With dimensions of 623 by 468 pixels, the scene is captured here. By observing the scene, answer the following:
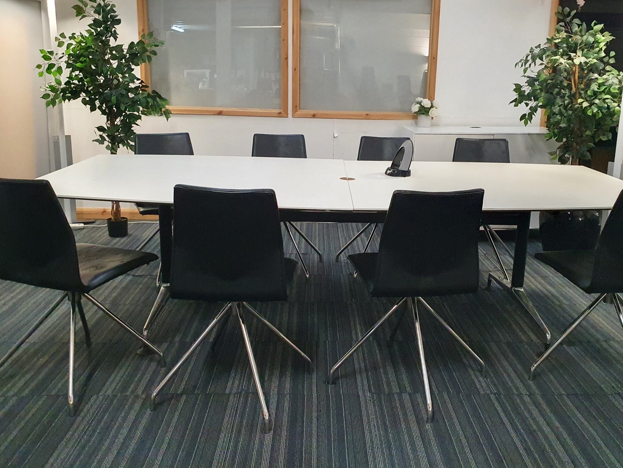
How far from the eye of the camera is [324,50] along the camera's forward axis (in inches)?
225

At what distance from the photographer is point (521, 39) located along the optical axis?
561cm

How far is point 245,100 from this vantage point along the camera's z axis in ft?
19.2

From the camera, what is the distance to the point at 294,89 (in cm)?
573

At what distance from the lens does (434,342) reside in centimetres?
324

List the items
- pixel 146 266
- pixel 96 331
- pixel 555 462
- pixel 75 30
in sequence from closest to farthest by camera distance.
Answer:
pixel 555 462
pixel 96 331
pixel 146 266
pixel 75 30

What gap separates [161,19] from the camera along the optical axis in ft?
18.6

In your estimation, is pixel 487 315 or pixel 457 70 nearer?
pixel 487 315

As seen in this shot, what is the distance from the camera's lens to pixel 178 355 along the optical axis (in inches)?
122

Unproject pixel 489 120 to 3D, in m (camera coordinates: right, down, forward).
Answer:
(1.68, -1.07, 5.75)

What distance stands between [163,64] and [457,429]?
454 cm

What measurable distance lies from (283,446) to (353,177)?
164 centimetres

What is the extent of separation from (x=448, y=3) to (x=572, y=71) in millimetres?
1372

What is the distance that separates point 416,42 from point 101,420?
4.49 metres

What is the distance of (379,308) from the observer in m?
3.72

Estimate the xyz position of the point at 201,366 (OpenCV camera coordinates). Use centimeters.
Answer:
(-53, 64, 296)

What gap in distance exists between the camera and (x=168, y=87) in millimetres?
5827

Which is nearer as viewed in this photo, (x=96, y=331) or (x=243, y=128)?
(x=96, y=331)

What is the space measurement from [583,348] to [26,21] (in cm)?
513

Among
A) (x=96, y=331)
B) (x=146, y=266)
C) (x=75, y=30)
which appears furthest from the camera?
(x=75, y=30)

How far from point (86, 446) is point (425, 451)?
4.23 ft

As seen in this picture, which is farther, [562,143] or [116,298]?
[562,143]

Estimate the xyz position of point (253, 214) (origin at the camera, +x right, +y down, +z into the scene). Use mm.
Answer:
(-219, -76, 2334)
